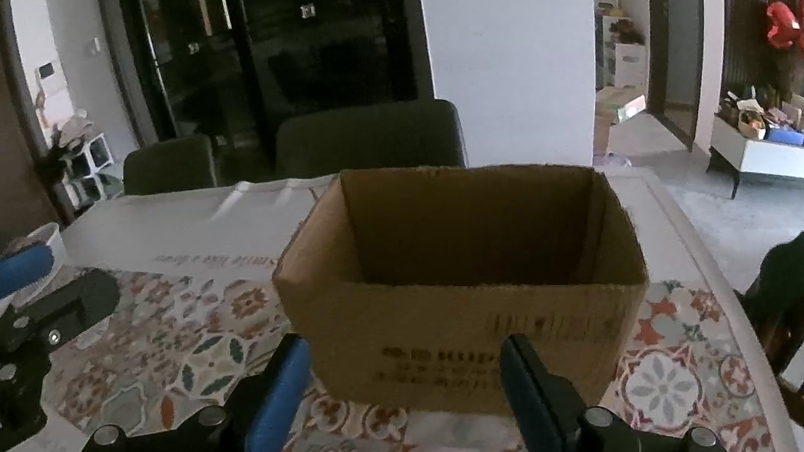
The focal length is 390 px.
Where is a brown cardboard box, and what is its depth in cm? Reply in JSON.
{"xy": [407, 275], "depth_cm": 39.0}
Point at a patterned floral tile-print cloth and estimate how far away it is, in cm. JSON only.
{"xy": [178, 343], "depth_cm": 39.8}
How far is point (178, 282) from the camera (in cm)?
50.4
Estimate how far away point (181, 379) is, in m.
0.352
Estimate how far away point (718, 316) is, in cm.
30.3
